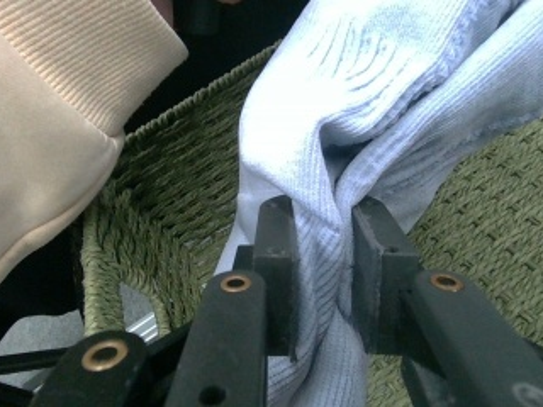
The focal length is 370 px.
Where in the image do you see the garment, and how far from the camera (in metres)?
[324,229], 0.090 metres

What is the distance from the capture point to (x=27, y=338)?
3.677ft

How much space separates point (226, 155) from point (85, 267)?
0.429ft

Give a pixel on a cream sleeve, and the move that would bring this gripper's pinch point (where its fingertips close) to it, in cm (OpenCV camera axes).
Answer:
[9,144], offset (-11.6, -2.9, 3.6)

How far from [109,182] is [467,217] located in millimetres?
231

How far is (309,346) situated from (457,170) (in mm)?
212

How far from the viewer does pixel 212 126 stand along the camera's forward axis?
0.26 meters

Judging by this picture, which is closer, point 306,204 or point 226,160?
point 306,204

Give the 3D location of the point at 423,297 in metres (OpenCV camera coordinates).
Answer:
(0.027, 0.017, 0.065)

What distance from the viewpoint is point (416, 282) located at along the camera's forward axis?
70 millimetres

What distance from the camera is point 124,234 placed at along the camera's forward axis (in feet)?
0.72

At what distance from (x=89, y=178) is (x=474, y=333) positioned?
0.16 meters

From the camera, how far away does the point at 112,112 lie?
16.5cm

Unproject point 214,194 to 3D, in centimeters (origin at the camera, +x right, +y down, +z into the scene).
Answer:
(-4.3, -0.7, 28.6)

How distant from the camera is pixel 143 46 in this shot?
15.6cm

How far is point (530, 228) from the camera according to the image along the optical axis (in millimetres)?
210

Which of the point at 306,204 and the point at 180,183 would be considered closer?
the point at 306,204

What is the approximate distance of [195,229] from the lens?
0.980 feet
